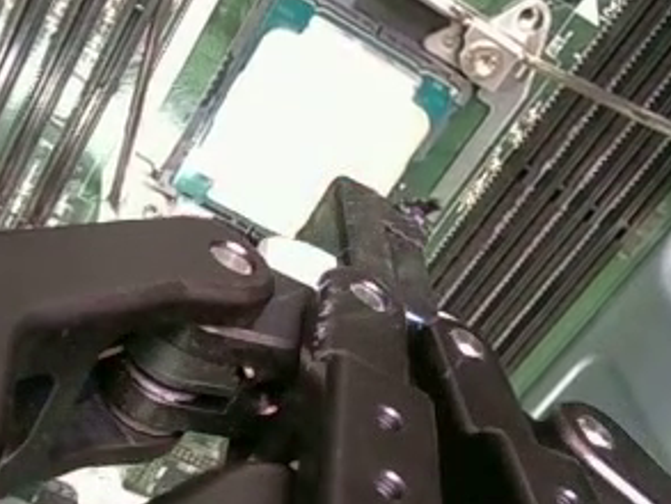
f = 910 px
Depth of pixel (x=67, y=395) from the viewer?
That's 97 millimeters.

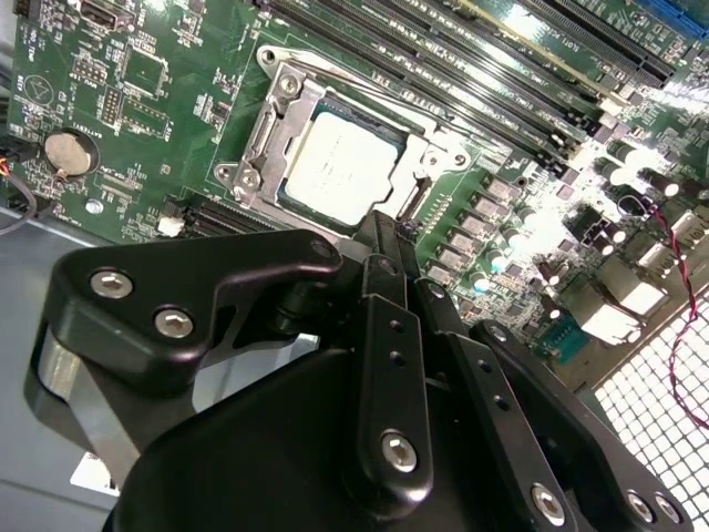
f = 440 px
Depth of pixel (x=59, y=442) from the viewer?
That's 143 millimeters.

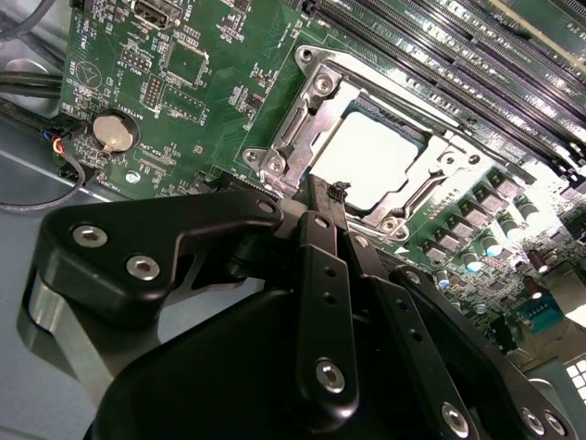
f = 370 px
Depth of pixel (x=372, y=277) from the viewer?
That's 102 millimeters.

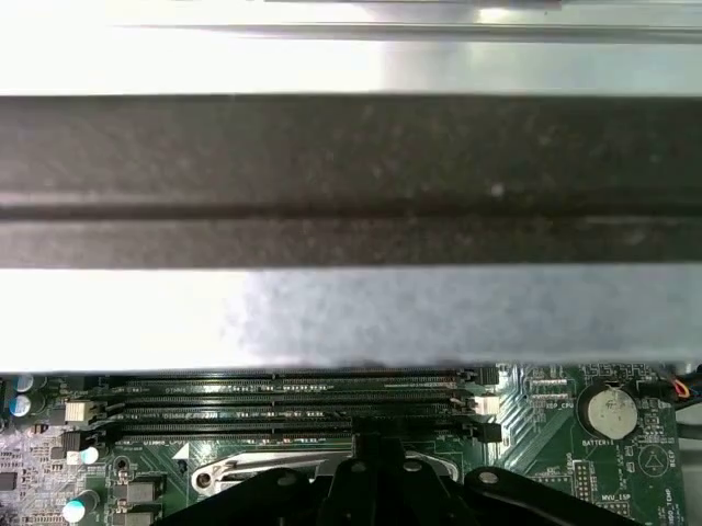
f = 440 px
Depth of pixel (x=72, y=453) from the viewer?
That's 165 millimeters.

